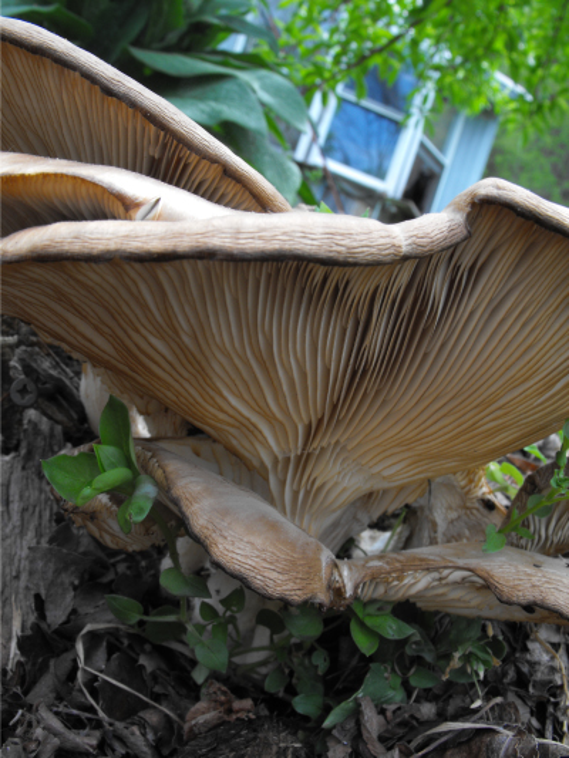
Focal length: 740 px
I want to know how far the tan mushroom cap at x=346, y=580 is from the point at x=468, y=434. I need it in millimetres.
59 mm.
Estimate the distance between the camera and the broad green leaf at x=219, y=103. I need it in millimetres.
454 mm.
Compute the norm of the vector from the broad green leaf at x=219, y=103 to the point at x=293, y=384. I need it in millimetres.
301 mm.
